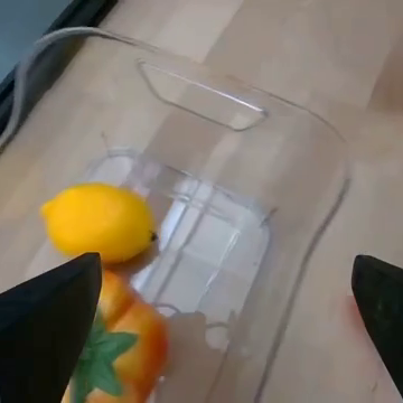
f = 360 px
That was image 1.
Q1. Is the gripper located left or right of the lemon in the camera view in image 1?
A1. Right

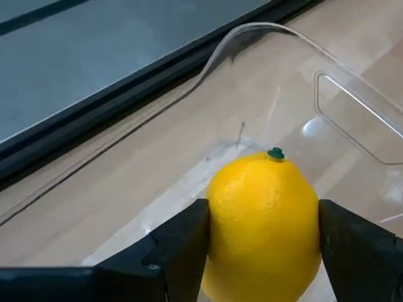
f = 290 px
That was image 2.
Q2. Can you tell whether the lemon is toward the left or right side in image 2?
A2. Right

